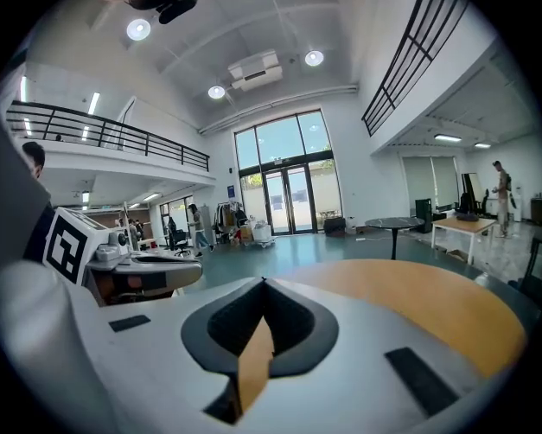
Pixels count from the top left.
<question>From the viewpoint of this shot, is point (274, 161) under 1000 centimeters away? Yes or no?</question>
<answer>yes</answer>
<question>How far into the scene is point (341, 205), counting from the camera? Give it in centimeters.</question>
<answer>That's 366.6 centimeters.</answer>
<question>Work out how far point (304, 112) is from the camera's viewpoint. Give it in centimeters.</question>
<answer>374.4 centimeters, roughly.</answer>
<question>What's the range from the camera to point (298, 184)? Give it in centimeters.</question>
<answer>Looks like 414.9 centimeters.</answer>
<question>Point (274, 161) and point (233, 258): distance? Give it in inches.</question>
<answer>approx 131.6 inches</answer>
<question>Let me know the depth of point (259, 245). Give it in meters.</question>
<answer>3.653 meters, roughly.</answer>
